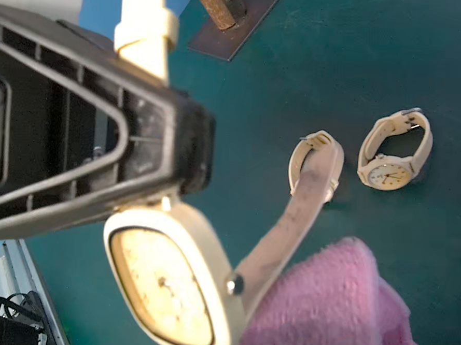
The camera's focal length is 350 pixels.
Q: If a pan meant to centre the watch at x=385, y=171 went the right way but far too far, which edge of the view would the watch drift toward, left or right? Format: JSON
A: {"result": "left"}
Q: If this photo were flipped horizontally, which side would the watch be on, left or right? Format: JSON
A: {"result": "left"}
